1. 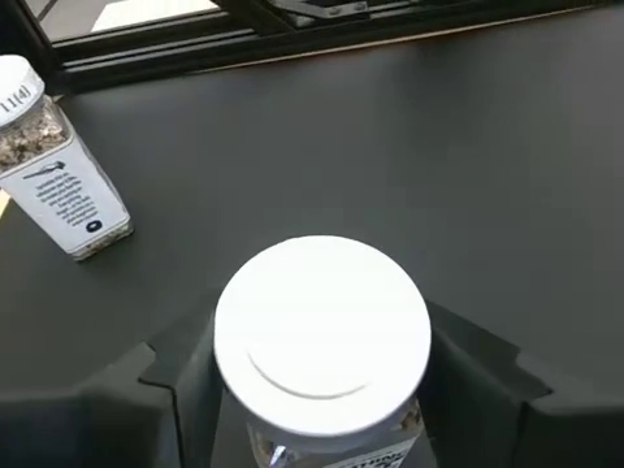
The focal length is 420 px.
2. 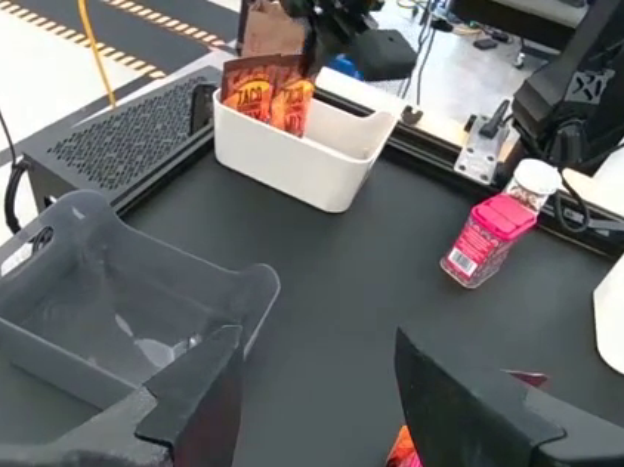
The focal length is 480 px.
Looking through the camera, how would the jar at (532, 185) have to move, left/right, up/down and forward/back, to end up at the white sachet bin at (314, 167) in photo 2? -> Left 228 mm, up 23 mm and forward 23 mm.
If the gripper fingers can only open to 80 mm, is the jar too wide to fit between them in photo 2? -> No.
